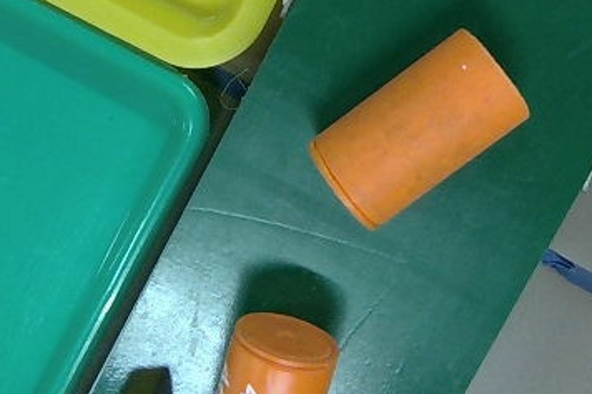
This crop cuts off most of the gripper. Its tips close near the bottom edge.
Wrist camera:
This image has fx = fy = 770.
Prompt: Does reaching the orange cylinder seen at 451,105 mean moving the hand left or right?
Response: right

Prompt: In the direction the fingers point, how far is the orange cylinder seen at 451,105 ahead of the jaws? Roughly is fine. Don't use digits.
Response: six inches

